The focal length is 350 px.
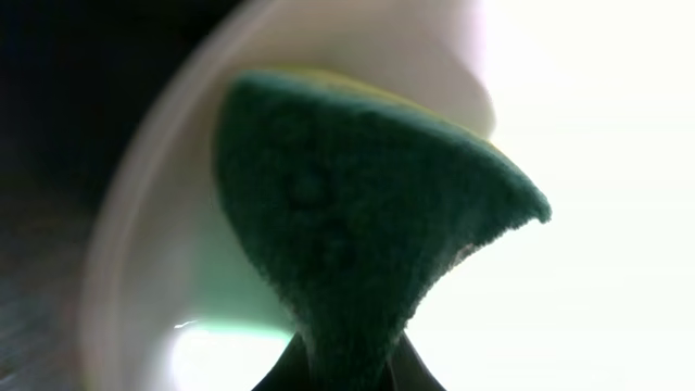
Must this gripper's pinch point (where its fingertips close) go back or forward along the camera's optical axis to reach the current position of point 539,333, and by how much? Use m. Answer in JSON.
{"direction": "forward", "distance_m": 0.039}

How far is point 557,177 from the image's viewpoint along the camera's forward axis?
112 millimetres

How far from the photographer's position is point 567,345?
140 mm

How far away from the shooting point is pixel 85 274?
0.276 feet

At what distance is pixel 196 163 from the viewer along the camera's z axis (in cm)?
8.3

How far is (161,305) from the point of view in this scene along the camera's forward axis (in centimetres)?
9.2

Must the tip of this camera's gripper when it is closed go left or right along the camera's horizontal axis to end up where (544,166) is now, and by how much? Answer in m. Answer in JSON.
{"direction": "right", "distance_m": 0.062}

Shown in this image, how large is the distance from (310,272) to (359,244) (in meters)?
0.012

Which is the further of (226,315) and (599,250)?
(599,250)

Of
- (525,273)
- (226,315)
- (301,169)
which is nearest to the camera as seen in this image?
(301,169)

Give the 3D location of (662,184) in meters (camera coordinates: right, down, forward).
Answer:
(0.109, -0.004, 0.121)

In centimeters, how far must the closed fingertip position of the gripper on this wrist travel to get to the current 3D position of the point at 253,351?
3.0

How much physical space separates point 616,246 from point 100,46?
16.4 cm

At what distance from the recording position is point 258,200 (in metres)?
0.076

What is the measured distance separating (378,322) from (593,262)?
0.101 meters

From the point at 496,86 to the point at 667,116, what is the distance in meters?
0.064

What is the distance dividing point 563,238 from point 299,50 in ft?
0.345

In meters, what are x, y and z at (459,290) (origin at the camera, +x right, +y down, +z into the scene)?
(0.037, 0.032, 0.118)

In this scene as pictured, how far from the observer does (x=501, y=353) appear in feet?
0.439

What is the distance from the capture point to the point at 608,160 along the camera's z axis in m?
0.114

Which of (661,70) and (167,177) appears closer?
(167,177)

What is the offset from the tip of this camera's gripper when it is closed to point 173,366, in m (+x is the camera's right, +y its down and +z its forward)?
(-0.049, 0.015, 0.004)

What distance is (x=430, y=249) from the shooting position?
0.235ft

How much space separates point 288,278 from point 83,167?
2.02 inches

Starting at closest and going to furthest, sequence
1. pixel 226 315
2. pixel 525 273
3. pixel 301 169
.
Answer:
1. pixel 301 169
2. pixel 226 315
3. pixel 525 273

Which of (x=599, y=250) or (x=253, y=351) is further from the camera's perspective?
(x=599, y=250)

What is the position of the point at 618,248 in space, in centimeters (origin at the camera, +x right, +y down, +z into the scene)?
(9.8, 1.9, 12.7)
